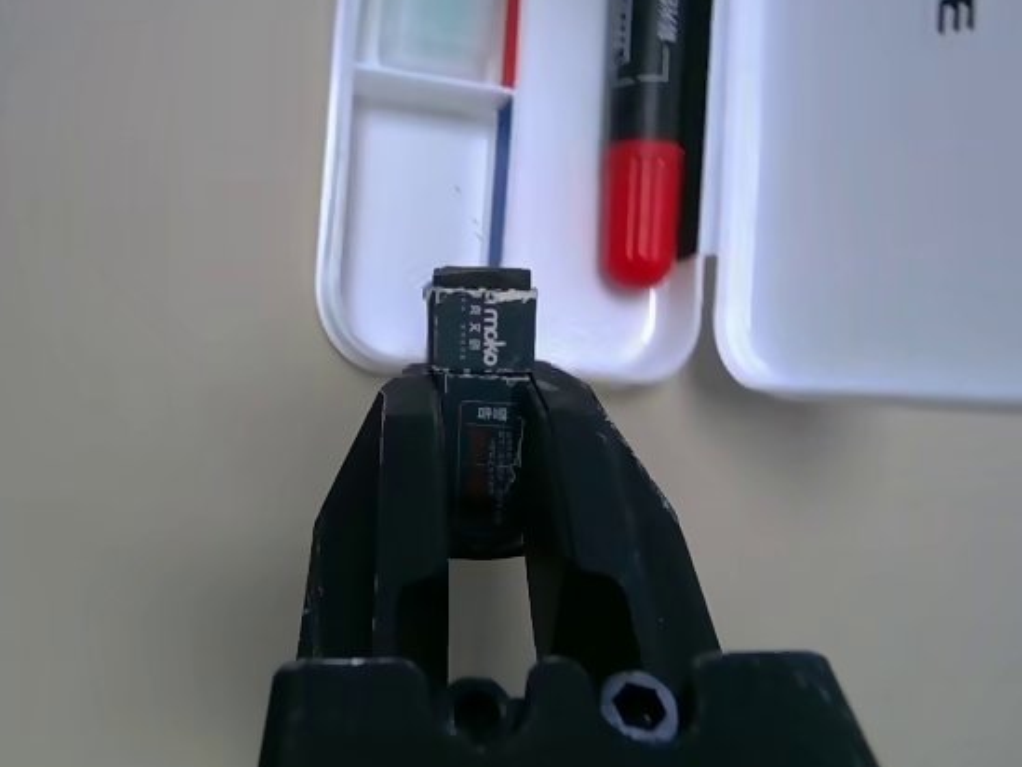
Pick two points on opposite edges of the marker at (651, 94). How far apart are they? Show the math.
True span: about 1.6 cm
Endpoints: (611, 93), (679, 95)
Span in pixels = sqrt((679 - 611)^2 + (95 - 93)^2) = 68 px
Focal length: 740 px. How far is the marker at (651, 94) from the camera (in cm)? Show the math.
Distance = focal length * true span / span in pixels = 740 * 1.6 / 68 = 17.4 cm
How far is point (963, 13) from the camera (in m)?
0.136
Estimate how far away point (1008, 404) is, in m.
0.118
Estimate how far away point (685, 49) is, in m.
0.171
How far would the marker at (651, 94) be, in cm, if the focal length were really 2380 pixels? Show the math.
Distance = focal length * true span / span in pixels = 2380 * 1.6 / 68 = 56.0 cm
